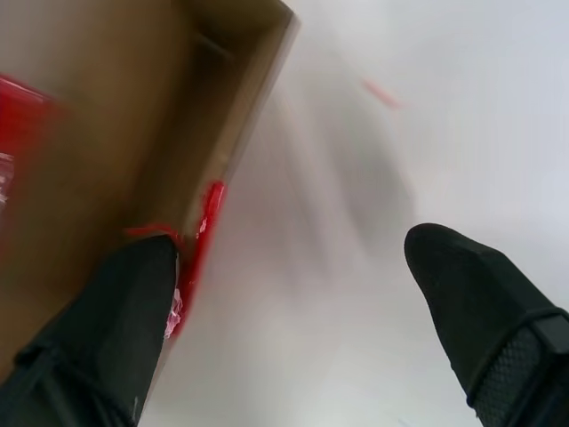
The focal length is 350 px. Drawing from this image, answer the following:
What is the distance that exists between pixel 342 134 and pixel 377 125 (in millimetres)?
16

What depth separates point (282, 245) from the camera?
13.9cm

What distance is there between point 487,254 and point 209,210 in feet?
0.223

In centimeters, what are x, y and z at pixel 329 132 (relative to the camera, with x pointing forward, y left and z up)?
(13.9, -2.0, 3.1)

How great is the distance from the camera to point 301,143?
0.448ft

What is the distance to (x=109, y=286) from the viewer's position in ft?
0.213

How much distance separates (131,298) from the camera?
0.214 ft

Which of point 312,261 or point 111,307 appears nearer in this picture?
point 111,307

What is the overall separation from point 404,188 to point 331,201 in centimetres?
3.3

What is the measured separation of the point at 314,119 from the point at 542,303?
0.318 ft

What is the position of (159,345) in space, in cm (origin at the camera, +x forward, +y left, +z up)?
(8.2, 2.8, -3.2)

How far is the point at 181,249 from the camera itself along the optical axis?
93 millimetres

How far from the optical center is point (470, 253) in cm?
7.4

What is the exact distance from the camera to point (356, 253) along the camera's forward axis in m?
0.145

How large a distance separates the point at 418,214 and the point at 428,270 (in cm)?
6.1

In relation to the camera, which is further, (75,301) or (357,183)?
(357,183)

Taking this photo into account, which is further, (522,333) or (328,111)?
(328,111)

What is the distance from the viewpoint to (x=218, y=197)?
0.099 meters

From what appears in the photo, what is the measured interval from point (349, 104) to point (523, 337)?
103mm

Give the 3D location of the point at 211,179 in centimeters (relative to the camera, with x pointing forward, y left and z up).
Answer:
(9.7, 1.8, 0.9)

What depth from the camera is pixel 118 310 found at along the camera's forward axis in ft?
0.203
